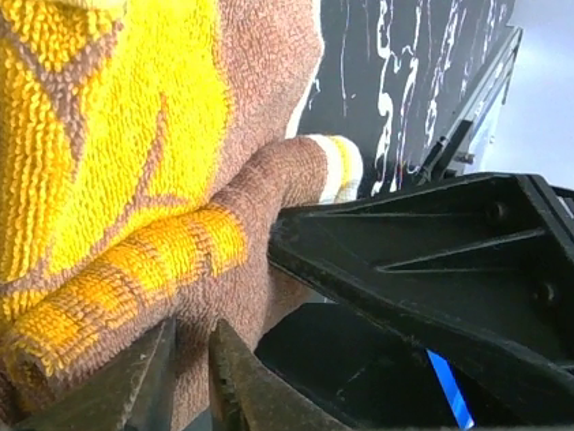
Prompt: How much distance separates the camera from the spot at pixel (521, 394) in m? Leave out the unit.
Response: 0.150

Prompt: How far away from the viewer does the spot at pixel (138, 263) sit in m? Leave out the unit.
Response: 0.121

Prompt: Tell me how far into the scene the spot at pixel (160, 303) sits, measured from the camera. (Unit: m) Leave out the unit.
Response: 0.125

